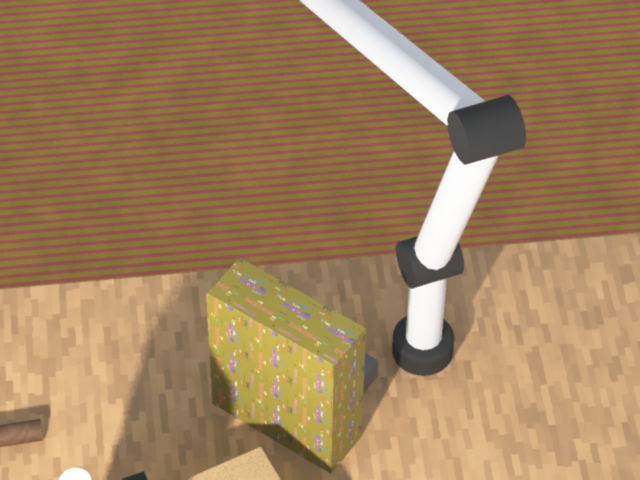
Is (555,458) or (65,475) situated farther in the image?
(555,458)

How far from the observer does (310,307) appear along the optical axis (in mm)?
2319

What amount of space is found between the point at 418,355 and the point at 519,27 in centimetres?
165.3

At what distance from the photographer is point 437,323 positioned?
2.470 metres

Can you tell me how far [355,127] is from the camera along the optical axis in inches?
153.09

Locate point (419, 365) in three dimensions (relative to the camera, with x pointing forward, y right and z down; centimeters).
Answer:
(250.1, 11.4, 14.3)

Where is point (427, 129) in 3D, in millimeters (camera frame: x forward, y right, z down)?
(3887, 191, -196)

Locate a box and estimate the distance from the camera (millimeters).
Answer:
(286, 364), 2330 millimeters

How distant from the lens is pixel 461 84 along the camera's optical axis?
2141mm

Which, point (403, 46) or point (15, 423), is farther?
point (15, 423)

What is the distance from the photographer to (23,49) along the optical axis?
399.9 centimetres

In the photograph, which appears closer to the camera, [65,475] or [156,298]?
[65,475]

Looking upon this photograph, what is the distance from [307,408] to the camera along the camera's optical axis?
7.770ft

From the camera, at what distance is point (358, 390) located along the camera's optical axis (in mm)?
2381

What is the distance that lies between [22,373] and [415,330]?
0.455 meters

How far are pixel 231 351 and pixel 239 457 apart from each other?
0.115 m

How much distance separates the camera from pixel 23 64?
397.6cm

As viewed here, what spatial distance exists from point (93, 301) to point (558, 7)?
172.9 centimetres
